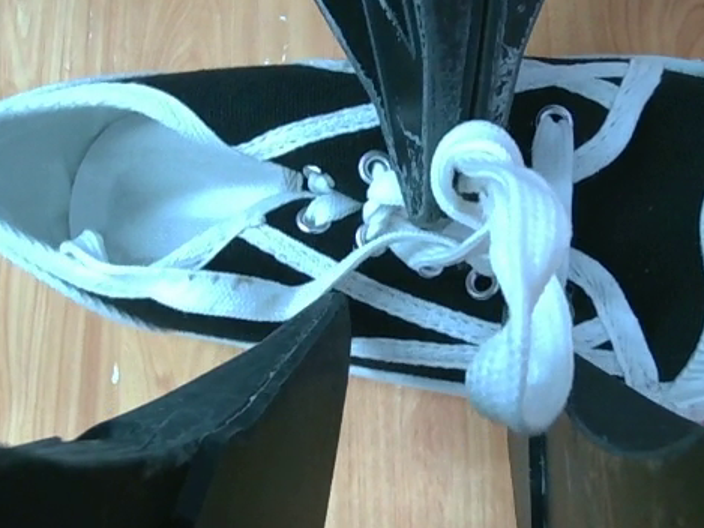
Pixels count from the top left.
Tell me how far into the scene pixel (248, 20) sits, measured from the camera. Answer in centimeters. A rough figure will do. 25 cm
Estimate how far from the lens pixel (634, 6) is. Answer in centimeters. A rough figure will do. 19 cm
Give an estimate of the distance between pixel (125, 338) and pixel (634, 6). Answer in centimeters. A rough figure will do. 21 cm
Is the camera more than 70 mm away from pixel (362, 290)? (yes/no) yes
